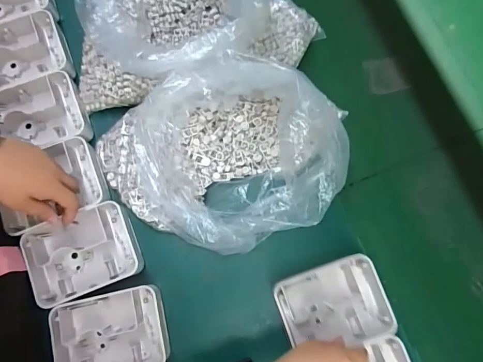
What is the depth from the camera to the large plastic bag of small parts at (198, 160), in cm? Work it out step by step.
Edge pixels: (97, 150), (349, 150)
Actual size parallel to the image plane ≈ 31.2 cm
Apparent size = 349 − 97 = 252 px
Focal length ≈ 380 px
Depth = focal length × actual size / apparent size = 380 × 31.2 / 252 = 47.0 cm
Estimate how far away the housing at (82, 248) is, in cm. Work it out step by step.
Edge pixels: (28, 274), (134, 232)
Actual size parallel to the image plane ≈ 14.8 cm
Apparent size = √((134 − 28)² + (274 − 232)²) = 114 px
Depth = focal length × actual size / apparent size = 380 × 14.8 / 114 = 49.3 cm
